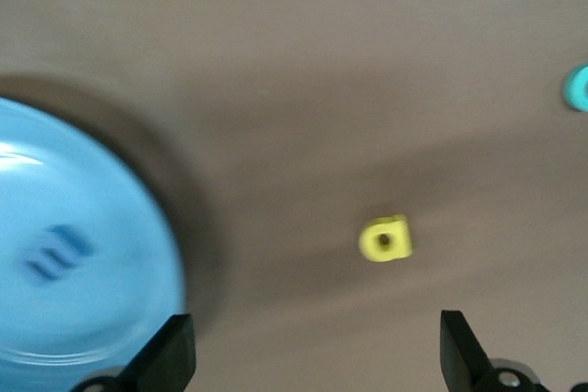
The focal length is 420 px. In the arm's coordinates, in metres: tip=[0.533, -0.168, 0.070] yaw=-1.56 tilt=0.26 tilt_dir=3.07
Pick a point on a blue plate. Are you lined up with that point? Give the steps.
Blue plate: pixel (90, 267)
Where the gripper would land: (329, 225)
Error right in the picture ≈ -0.141 m
Error up in the picture ≈ -0.022 m
Picture right, in the arm's axes = (cos(yaw), sin(yaw)) = (cos(-1.56), sin(-1.56)) = (0.011, -1.000)
Picture up, in the arm's axes = (-sin(yaw), cos(yaw)) = (1.000, 0.011)
Move = error right × picture right + error up × picture up = -0.141 × (0.011, -1.000) + (-0.022) × (1.000, 0.011) = (-0.024, 0.141) m
New position = tip + move = (0.533, -0.168) + (-0.024, 0.141) = (0.509, -0.027) m
Distance to move = √((-0.024)² + 0.141²) = 0.143 m
Lined up (within 0.02 m)? 0.143 ≥ 0.02, so no
